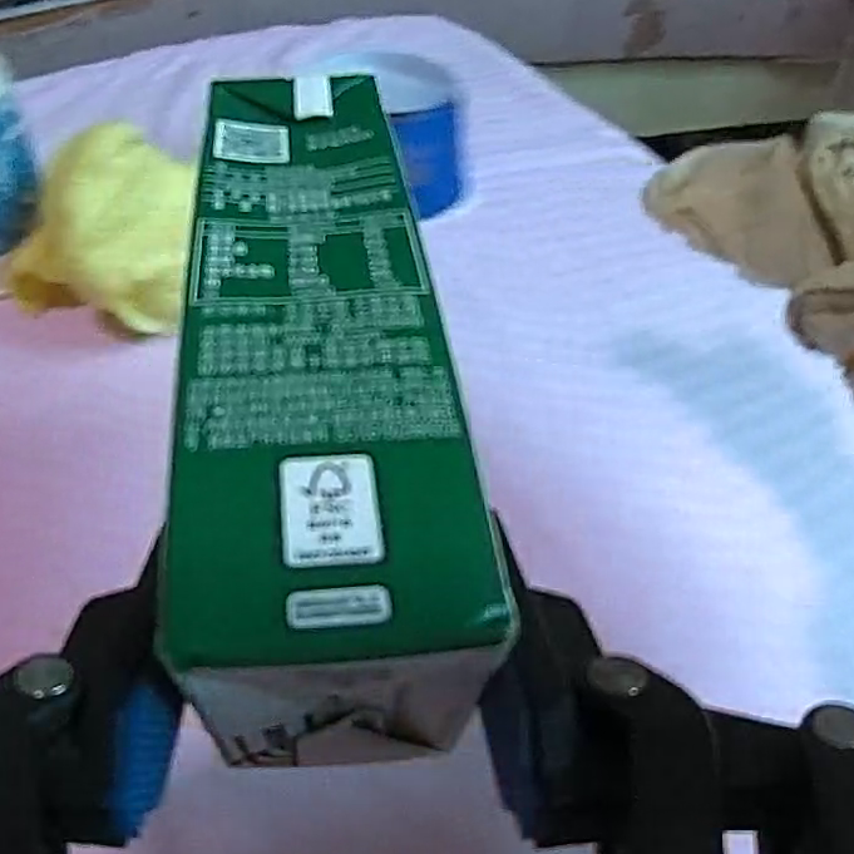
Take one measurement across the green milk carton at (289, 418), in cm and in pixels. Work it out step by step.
Actual size ≈ 3.4 cm
Endpoints: (172, 421), (467, 415)
Size in the image = √((467 - 172)² + (421 - 415)²) = 295 px
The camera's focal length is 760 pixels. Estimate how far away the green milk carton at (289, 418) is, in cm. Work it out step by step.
Distance = focal length · actual size / size in the image = 760 · 3.4 / 295 = 8.8 cm
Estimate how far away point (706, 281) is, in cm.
29.7
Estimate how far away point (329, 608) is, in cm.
7.2
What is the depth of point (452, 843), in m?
0.144
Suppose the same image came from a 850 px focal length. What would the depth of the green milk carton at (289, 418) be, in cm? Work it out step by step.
Distance = focal length · actual size / size in the image = 850 · 3.4 / 295 = 9.8 cm
